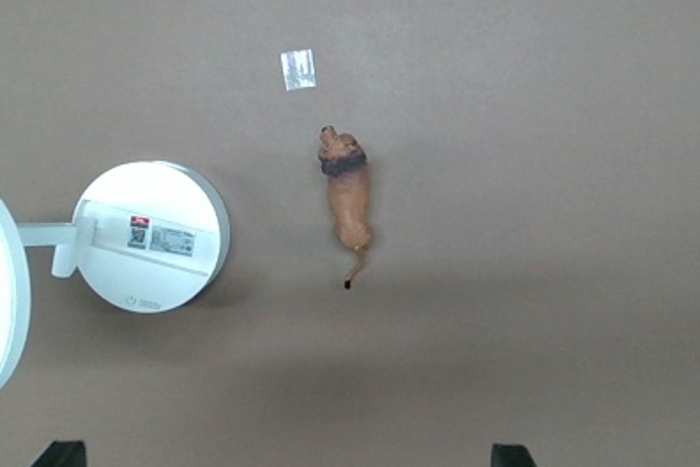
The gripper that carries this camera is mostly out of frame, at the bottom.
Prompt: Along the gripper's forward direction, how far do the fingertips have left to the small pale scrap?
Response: 395 mm.

